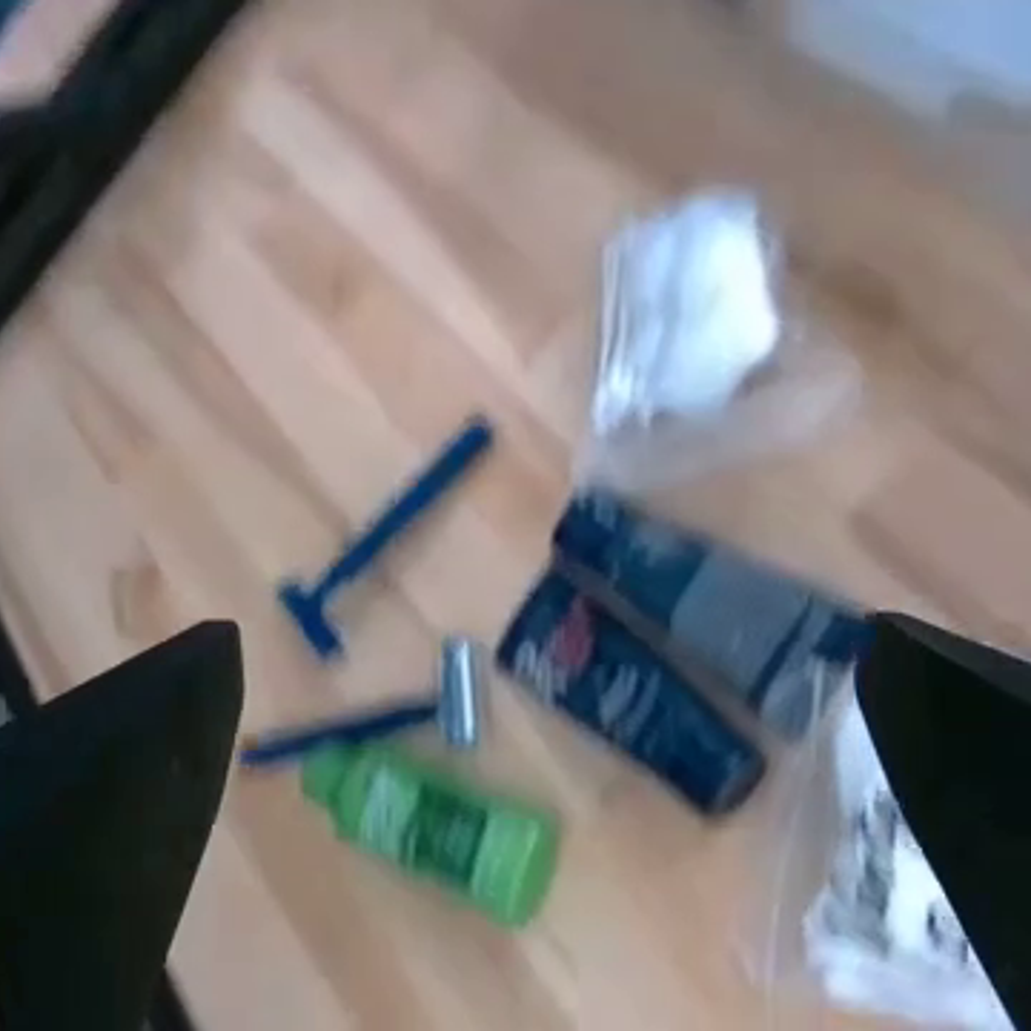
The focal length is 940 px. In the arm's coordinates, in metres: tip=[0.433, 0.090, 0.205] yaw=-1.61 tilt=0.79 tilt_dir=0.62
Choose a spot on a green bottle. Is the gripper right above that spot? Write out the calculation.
Green bottle: at (465, 834)
Where the gripper would land: (882, 709)
Gap right in the image ≈ -0.129 m
Gap up in the image ≈ -0.040 m
Image right, in the arm's axes = (cos(yaw), sin(yaw)) = (cos(-1.61), sin(-1.61)) = (-0.039, -0.999)
Image up, in the arm's axes = (-sin(yaw), cos(yaw)) = (0.999, -0.039)
Move = gap right × image right + gap up × image up = -0.129 × (-0.039, -0.999) + (-0.040) × (0.999, -0.039) = (-0.035, 0.130) m
Goal = tip + move = (0.433, 0.090) + (-0.035, 0.130) = (0.398, 0.220) m
Length of the move = √((-0.035)² + 0.130²) = 0.135 m
Lined up (within 0.02 m)? 0.135 ≥ 0.02, so no
